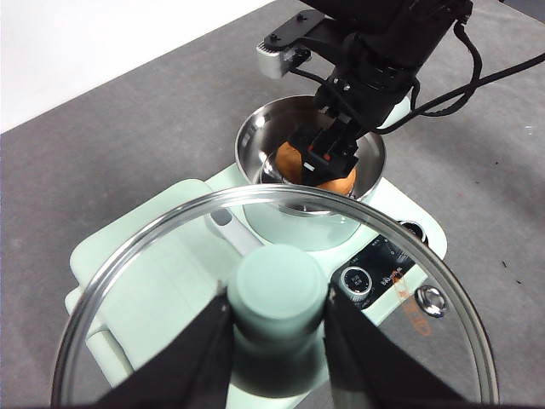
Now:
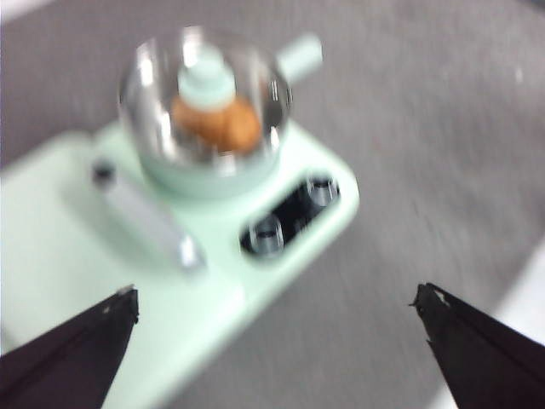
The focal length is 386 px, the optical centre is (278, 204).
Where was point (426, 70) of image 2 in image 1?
[510, 129]
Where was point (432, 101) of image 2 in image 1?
[518, 160]
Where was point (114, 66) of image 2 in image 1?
[218, 122]
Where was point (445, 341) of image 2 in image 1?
on the gripper
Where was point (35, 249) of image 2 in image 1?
[155, 277]
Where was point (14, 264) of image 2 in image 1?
[137, 289]
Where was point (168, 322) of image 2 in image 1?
hidden
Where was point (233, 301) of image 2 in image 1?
hidden
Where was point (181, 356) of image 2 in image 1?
hidden
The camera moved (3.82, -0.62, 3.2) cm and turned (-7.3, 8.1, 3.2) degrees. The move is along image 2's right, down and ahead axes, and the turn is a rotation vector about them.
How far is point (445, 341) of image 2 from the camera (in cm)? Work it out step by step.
Match in image 1: it moves with the camera, so can't triangulate
Depth ≈ 10.4 cm
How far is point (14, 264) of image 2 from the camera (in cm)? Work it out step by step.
Match in image 1: (137, 289)
Lens distortion: small
Without the rotation = (137, 289) rotated by (7.3, -8.1, -3.2) degrees = (79, 252)
Disparity in x = 79 − 14 = 65 px
Pixels from centre = 79 − 278 = -199 px
Depth = (focal length × move right − pixels from centre × move ahead) / disparity = (386 × 3.82 − (-199) × 3.2) / 65 = (1474.52 − (-636.8)) / 65 = 2111.32 / 65 = 32.5 cm
